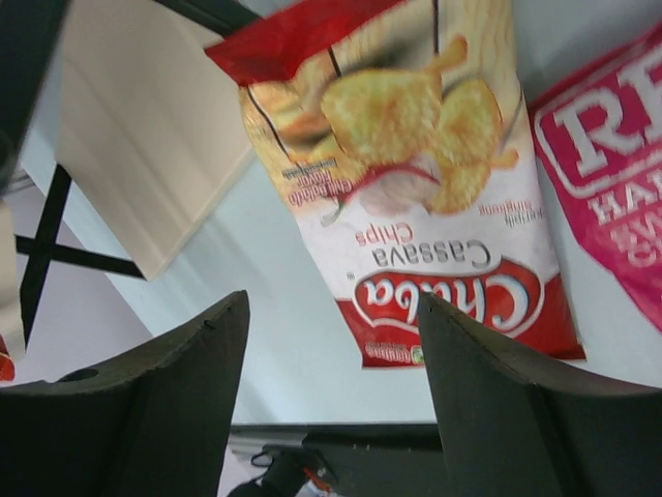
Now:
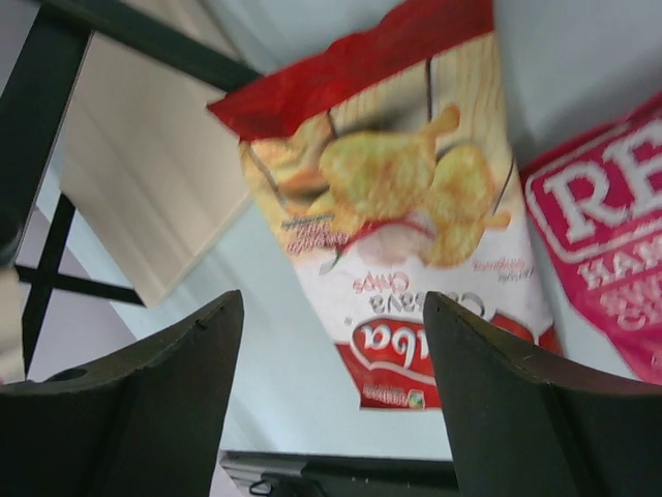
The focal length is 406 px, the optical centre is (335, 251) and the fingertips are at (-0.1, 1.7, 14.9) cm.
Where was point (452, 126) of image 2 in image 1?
[459, 59]
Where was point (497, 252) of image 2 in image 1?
[503, 193]
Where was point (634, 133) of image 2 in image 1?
[650, 52]
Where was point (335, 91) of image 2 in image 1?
[338, 27]
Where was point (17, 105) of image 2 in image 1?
out of view
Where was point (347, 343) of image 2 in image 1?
[349, 299]
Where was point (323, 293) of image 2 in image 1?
[325, 246]
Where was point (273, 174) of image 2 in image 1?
[274, 120]
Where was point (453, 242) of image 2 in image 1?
[459, 186]
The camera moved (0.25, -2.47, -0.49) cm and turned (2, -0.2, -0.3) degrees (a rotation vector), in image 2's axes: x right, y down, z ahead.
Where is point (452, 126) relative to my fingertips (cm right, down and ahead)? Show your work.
In image 1: (459, 59)
Lens distortion: small
Corrected for the turn = (459, 59) rotated by (-2, 0.2, 0.3) degrees = (460, 77)
Parallax in y = 77 − 126 = -49 px
Pixels from centre = 77 − 251 = -174 px
Depth = (focal length × move down − pixels from centre × move ahead) / parallax = (406 × (-2.47) − (-174) × (-0.49)) / (-49) = (-1002.82 − 85.26) / (-49) = -1088.08 / (-49) = 22.2 cm
Right of the camera = (x − centre x) × depth / focal length = (452 − 335) × 22.2 / 406 = 6.4 cm
Down from the camera = (y − centre y) × depth / focal length = (126 − 251) × 22.2 / 406 = -6.8 cm
From the fingertips = (right, down, depth) − fingertips = (6.4, -6.8, 22.2) − (-0.1, 1.7, 14.9) = (6.5, -8.5, 7.3) cm
Is that point where the fingertips would close? no
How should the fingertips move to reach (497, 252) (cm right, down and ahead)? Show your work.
In image 1: (503, 193)
Lens distortion: small
Corrected for the turn = (503, 193) rotated by (-2, 0.2, 0.3) degrees = (504, 208)
Parallax in y = 208 − 252 = -44 px
Pixels from centre = 208 − 251 = -43 px
Depth = (focal length × move down − pixels from centre × move ahead) / parallax = (406 × (-2.47) − (-43) × (-0.49)) / (-44) = (-1002.82 − 21.07) / (-44) = -1023.89 / (-44) = 23.3 cm
Right of the camera = (x − centre x) × depth / focal length = (497 − 335) × 23.3 / 406 = 9.3 cm
Down from the camera = (y − centre y) × depth / focal length = (252 − 251) × 23.3 / 406 = 0.1 cm
From the fingertips = (right, down, depth) − fingertips = (9.3, 0.1, 23.3) − (-0.1, 1.7, 14.9) = (9.4, -1.6, 8.4) cm
Is that point where the fingertips would close? no
